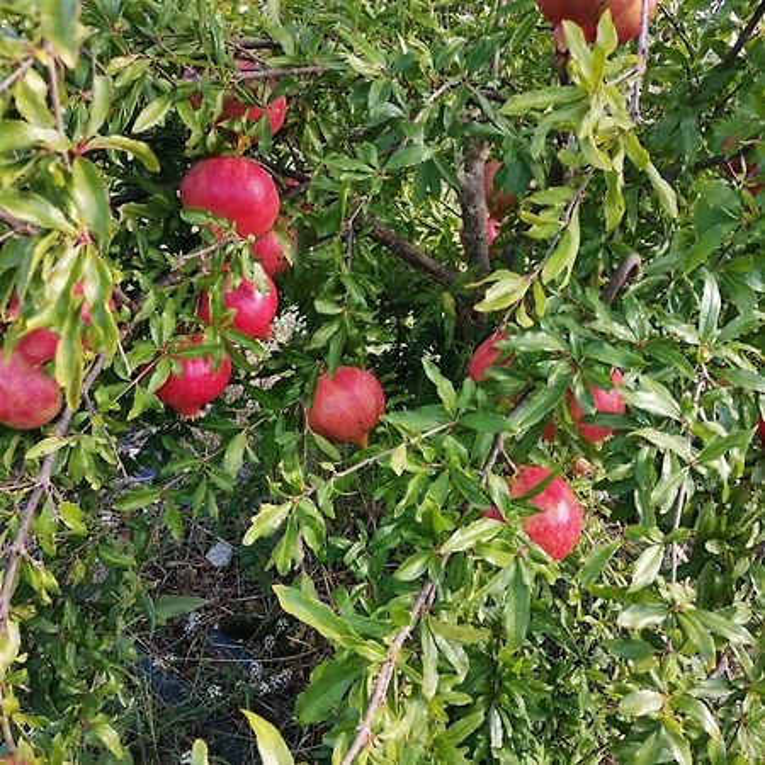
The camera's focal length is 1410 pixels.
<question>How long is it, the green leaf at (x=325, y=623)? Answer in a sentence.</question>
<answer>Measured end to end, the green leaf at (x=325, y=623) is approximately 75 mm.</answer>
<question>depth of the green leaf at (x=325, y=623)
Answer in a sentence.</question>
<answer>The camera depth at the green leaf at (x=325, y=623) is 808 mm.</answer>
